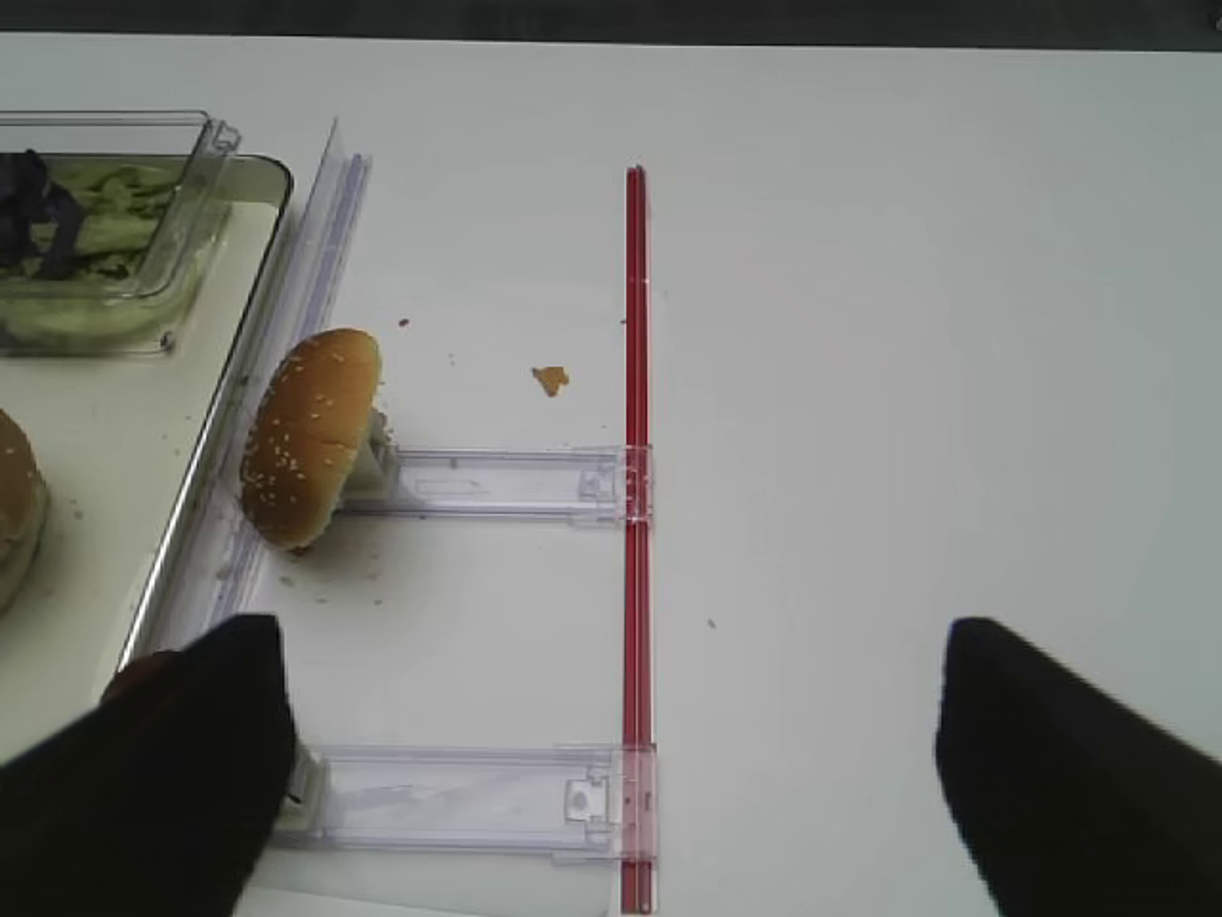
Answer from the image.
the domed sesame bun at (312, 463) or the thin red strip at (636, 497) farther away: The thin red strip.
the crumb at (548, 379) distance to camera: 45 cm.
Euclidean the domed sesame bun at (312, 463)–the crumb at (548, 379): 15 cm.
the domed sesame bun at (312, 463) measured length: 8 cm.
